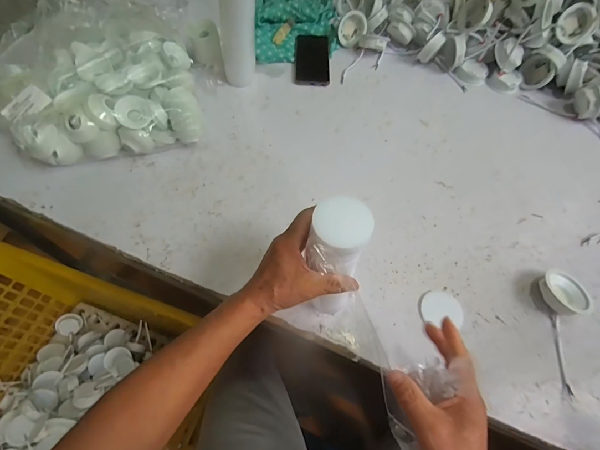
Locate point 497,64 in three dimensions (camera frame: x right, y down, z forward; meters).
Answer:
(0.428, -0.347, 0.701)

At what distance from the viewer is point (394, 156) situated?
0.606 metres

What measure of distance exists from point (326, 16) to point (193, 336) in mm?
795

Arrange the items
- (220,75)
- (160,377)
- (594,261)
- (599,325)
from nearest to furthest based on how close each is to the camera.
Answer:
(160,377) < (599,325) < (594,261) < (220,75)

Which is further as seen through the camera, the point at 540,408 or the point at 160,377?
the point at 540,408

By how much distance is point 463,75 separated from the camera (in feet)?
2.332

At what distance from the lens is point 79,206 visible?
1.724ft

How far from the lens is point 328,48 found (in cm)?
74.3

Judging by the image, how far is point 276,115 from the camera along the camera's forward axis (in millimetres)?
645

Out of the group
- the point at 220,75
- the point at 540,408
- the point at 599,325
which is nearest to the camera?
the point at 540,408

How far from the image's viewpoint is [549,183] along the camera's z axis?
58.1 cm

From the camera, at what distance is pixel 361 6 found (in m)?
0.794

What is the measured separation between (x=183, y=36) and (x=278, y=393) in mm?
718

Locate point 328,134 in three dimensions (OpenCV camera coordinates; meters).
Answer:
(0.055, -0.175, 0.630)

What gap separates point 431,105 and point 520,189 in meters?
0.245

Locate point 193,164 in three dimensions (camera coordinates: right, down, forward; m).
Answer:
(-0.189, -0.108, 0.574)

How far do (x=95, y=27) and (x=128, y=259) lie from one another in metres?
0.475

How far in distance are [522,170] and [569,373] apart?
1.122 feet

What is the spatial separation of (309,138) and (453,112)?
0.307 meters

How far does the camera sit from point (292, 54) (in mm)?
728

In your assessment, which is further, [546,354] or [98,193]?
[98,193]

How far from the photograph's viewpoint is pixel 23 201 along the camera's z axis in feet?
1.707

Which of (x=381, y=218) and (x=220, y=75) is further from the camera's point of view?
(x=220, y=75)
